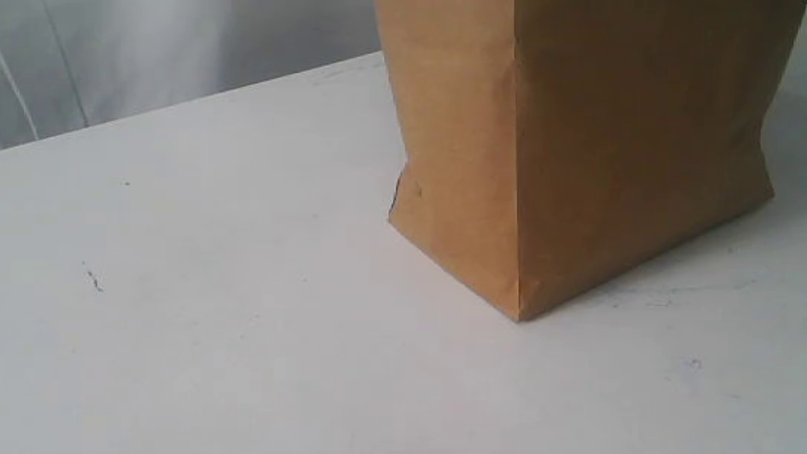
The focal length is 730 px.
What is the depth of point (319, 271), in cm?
45.9
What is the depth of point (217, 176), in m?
0.580
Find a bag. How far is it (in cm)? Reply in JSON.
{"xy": [588, 132], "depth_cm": 35.2}
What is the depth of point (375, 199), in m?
0.530
